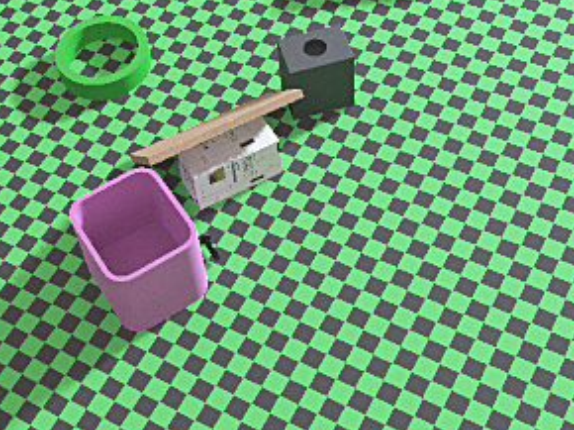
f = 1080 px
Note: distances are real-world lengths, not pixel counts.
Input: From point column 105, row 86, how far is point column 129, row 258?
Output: 19.4 cm
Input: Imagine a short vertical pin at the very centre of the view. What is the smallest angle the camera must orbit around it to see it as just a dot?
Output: 34 deg
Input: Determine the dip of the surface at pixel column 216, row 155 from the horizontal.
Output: 1 deg
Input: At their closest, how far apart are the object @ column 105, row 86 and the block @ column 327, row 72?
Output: 13.7 cm
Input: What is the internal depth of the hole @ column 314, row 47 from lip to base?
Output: 1.1 cm
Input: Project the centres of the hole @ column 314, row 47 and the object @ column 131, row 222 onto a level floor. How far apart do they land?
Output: 24.9 cm
